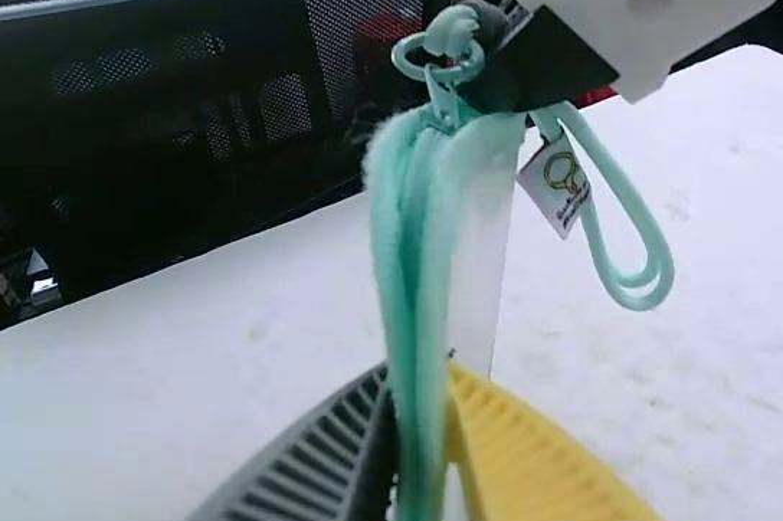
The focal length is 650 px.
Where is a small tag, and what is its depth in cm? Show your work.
Location: (554, 179)
Edge pixels: (537, 204), (583, 170)
Size in the image = sqrt((583 - 537)**2 + (204 - 170)**2) = 57 px
Real size ~ 2.0 cm
Depth = focal length * real size / size in the image = 650 * 2.0 / 57 = 22.8 cm
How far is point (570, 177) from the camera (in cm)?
22.5
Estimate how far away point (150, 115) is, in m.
0.54
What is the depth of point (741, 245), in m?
0.44
